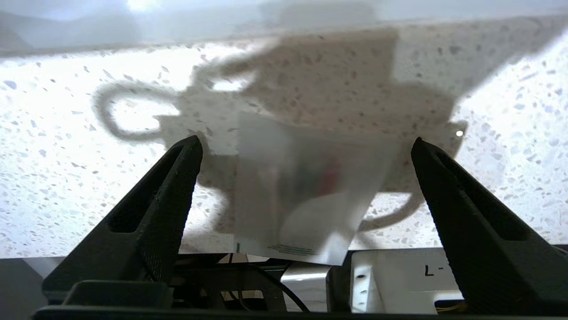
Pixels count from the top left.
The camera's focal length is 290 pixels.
<question>Could you tell me whether the translucent white pouch would fit into a gap 4.1 centimetres wide? True or false?</question>
<answer>False.</answer>
<question>At what distance from the camera does the translucent white pouch appear, in centimetres?</question>
<answer>Approx. 13.3 centimetres.</answer>
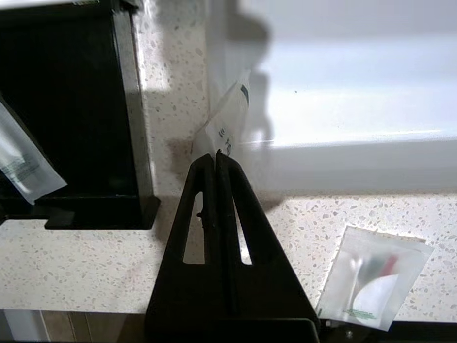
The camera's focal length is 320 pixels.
<question>At what distance from the camera does the translucent white pouch at pixel (381,260) appear, in centimetres?</question>
<answer>Approx. 26.6 centimetres.</answer>
